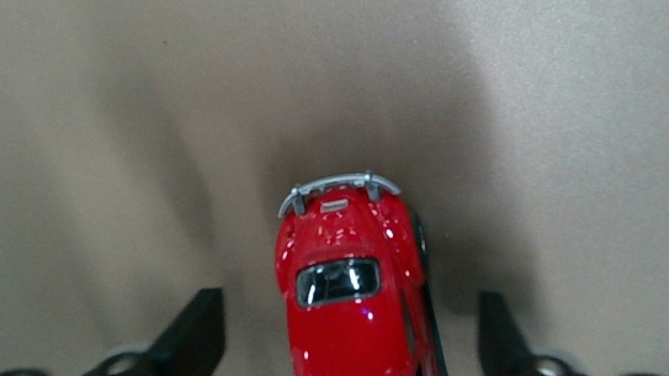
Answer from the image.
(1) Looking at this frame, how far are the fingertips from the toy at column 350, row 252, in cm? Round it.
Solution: Close to 5 cm.
